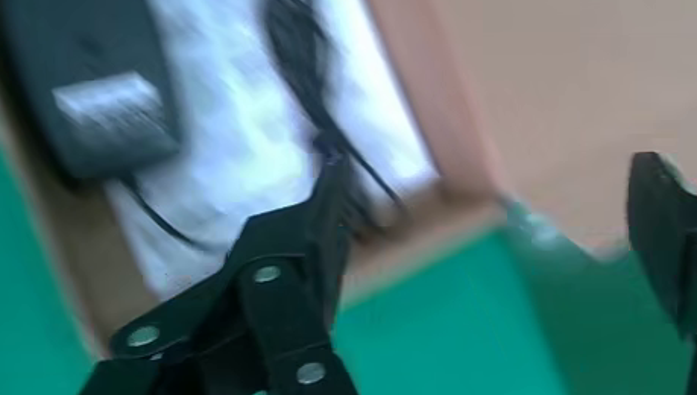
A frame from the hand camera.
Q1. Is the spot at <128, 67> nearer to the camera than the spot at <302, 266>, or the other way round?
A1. That would be the spot at <302, 266>.

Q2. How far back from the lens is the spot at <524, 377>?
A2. It's 14 inches away.

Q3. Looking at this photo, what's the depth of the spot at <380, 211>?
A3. About 13 inches from the camera.

